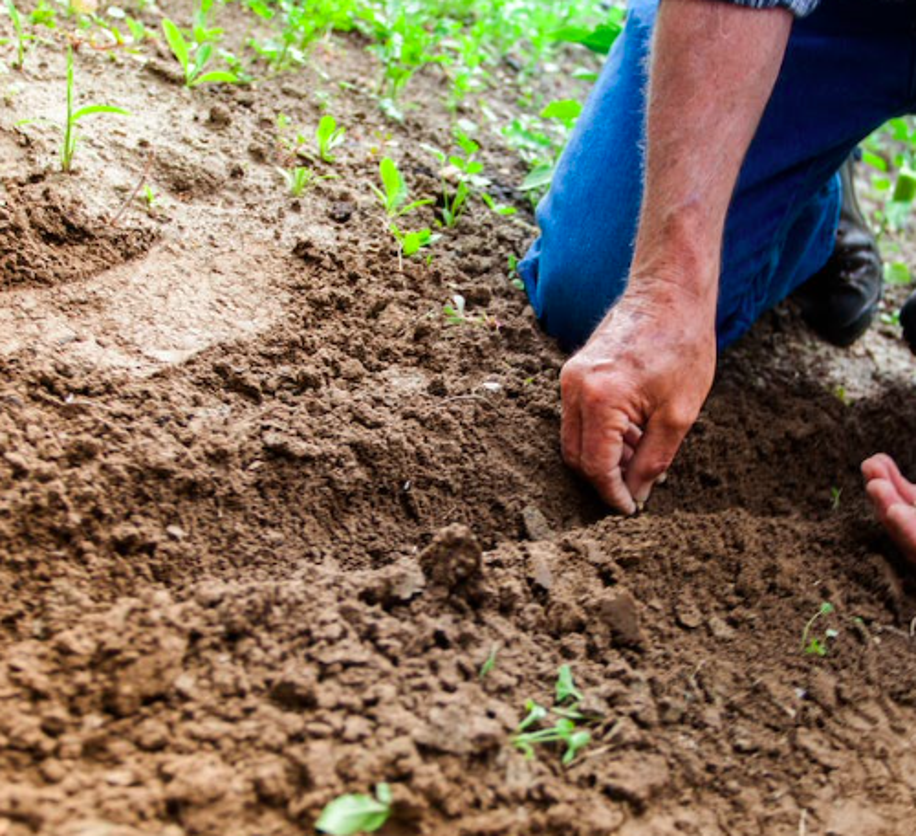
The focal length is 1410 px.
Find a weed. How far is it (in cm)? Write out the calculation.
Location: (74, 118)
Edge pixels: (65, 171), (72, 50)
Apparent span = √((72 - 65)² + (171 - 50)²) = 121 px
Real span ≈ 10.0 cm
Depth = focal length × real span / apparent span = 1410 × 10.0 / 121 = 116.5 cm
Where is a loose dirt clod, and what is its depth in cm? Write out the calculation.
Location: (453, 558)
Edge pixels: (440, 585), (466, 527)
Apparent span = √((466 - 440)² + (585 - 527)²) = 64 px
Real span ≈ 4.3 cm
Depth = focal length × real span / apparent span = 1410 × 4.3 / 64 = 94.7 cm
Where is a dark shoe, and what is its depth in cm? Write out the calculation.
Location: (845, 277)
Edge pixels: (836, 343), (850, 158)
Apparent span = √((850 - 836)² + (343 - 158)²) = 186 px
Real span ≈ 18.6 cm
Depth = focal length × real span / apparent span = 1410 × 18.6 / 186 = 141.0 cm
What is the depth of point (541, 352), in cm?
119.5
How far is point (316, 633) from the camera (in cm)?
90.4
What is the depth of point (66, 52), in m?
1.317
